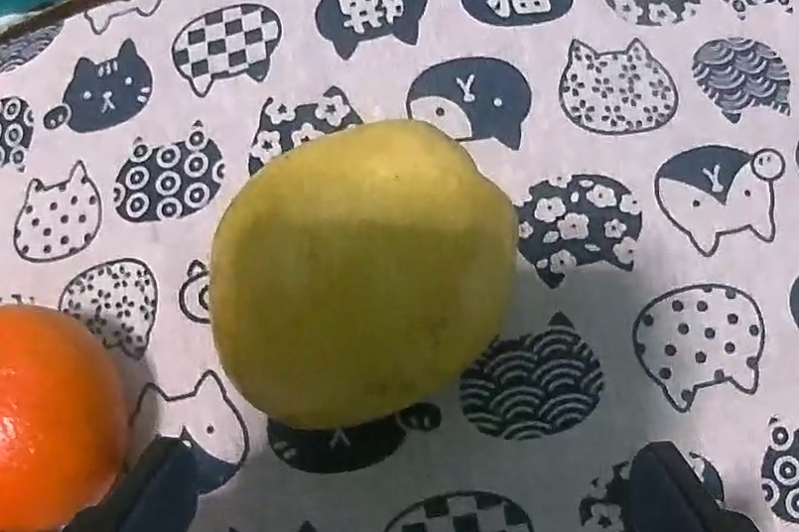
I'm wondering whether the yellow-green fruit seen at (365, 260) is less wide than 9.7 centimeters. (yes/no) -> Yes
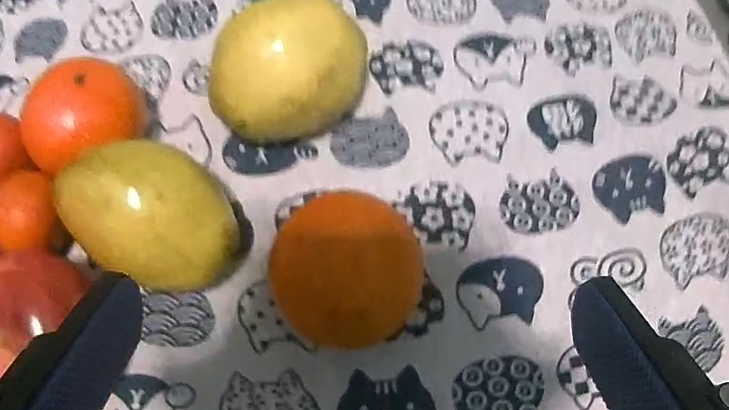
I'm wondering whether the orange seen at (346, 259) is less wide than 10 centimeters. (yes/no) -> Yes
